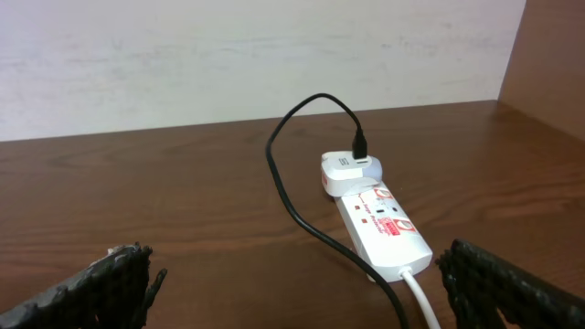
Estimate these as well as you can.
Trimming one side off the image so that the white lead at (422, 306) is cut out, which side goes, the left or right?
right

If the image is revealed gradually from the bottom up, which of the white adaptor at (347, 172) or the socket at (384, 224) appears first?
the socket

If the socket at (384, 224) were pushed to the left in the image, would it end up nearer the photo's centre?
yes

